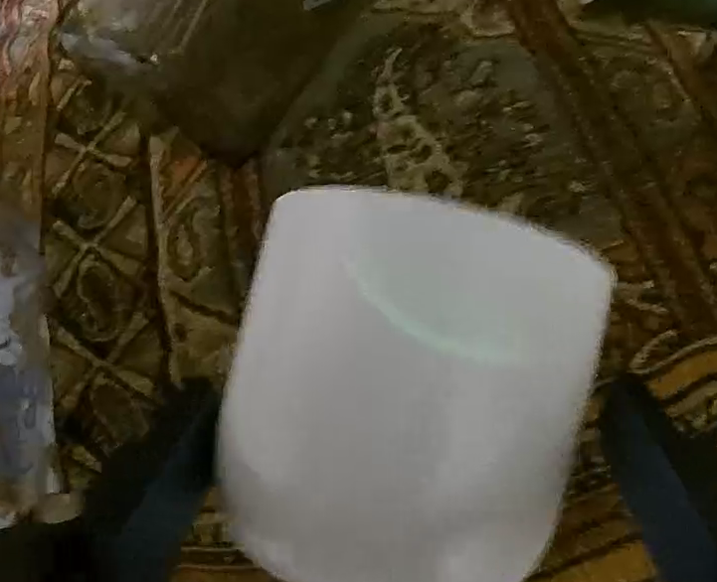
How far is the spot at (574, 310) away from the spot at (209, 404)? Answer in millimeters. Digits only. 65
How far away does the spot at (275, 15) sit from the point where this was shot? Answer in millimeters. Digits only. 153
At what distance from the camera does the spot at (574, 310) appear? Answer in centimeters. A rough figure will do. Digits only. 9
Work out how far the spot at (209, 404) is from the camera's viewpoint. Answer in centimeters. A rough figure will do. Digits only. 11
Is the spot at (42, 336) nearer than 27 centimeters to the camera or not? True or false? true
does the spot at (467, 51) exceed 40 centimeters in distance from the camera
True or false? false
